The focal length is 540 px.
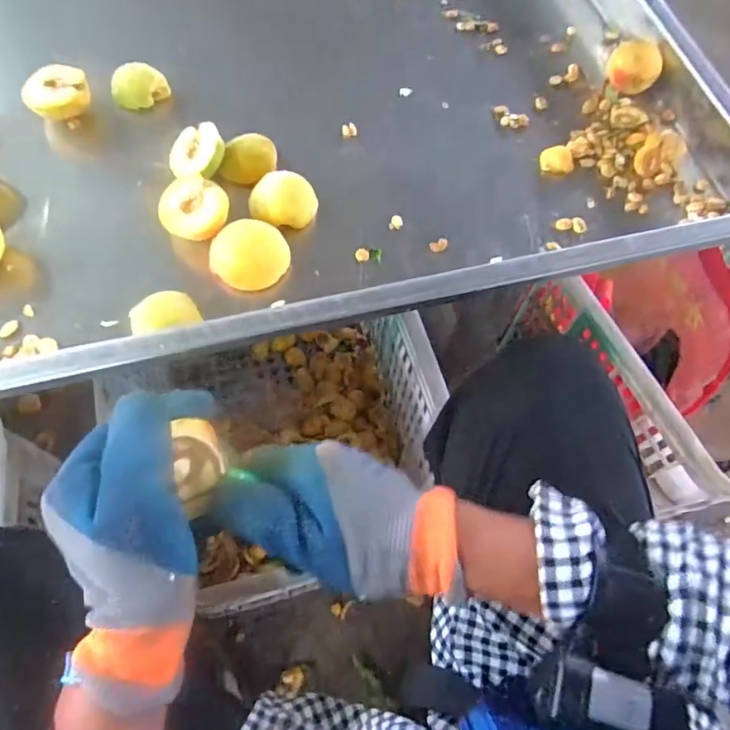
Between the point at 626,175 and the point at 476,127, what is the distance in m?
0.16

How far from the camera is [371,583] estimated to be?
0.892 ft

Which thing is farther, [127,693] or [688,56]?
[688,56]

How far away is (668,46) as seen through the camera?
54.3 cm

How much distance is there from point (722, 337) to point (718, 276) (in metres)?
0.08

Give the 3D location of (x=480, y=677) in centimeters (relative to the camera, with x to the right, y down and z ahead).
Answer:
(7.9, 21.2, 36.7)

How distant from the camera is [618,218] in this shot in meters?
0.52

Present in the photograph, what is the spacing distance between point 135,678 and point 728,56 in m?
1.75

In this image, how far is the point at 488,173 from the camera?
0.54m

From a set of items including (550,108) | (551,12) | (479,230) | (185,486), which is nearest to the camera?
(185,486)

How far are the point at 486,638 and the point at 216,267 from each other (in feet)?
1.17

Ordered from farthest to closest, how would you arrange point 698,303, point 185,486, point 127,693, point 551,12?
point 698,303, point 551,12, point 185,486, point 127,693

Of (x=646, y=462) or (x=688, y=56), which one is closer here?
(x=688, y=56)

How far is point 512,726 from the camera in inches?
9.56

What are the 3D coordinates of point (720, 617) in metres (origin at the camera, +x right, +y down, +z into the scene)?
(0.167, 0.119, 0.254)

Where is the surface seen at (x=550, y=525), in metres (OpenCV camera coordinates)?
(0.099, 0.086, 0.288)

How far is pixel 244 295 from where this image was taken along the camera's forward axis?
463 mm

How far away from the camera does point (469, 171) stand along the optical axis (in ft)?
1.75

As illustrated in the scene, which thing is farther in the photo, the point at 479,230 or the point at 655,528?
the point at 479,230

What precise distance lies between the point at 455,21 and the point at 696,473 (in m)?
0.56

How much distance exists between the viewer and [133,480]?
25.1 cm

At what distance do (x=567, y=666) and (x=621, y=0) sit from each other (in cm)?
69.9

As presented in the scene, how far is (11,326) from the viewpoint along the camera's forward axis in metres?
0.44
